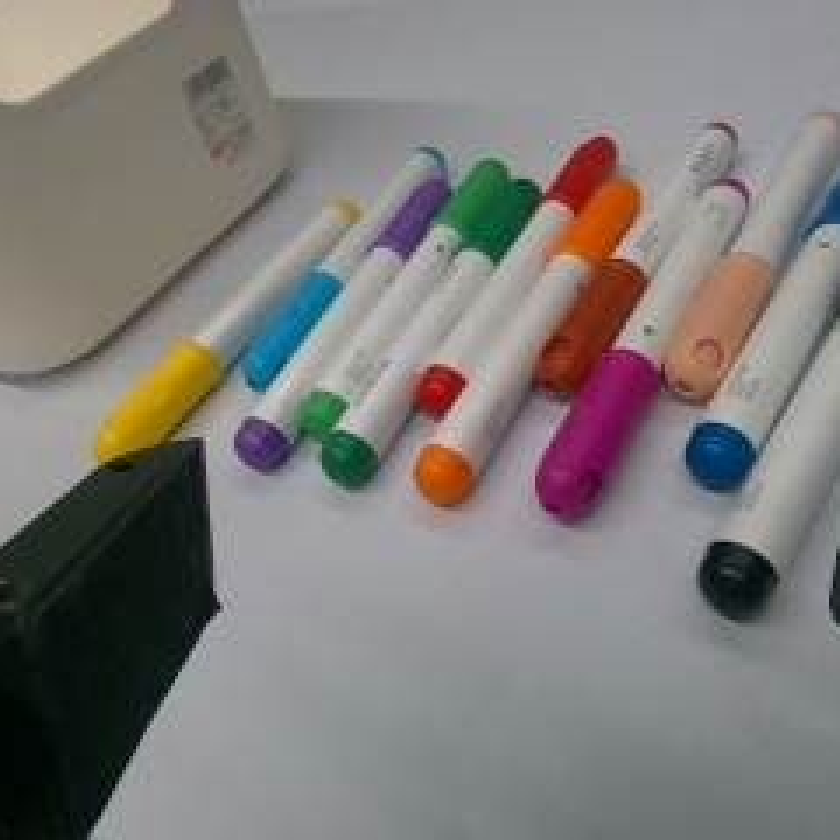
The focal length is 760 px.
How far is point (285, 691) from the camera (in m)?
0.170
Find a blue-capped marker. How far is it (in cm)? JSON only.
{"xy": [274, 344], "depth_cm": 24.0}
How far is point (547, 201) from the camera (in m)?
0.261
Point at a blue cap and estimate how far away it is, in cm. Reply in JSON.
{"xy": [719, 449], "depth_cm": 17.4}
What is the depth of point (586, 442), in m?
0.182
